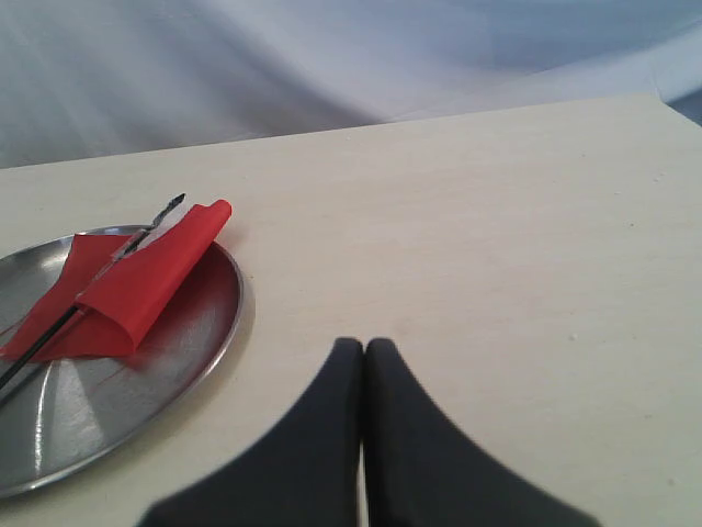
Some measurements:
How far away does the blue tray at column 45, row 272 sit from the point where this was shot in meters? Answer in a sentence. There isn't a blue tray in this view.
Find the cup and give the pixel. This photo doesn't show any cup.
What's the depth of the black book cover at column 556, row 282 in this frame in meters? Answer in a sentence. This image doesn't seem to have a black book cover in it.
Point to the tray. column 210, row 331
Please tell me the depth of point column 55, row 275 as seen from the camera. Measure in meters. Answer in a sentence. The depth of point column 55, row 275 is 0.430 metres.
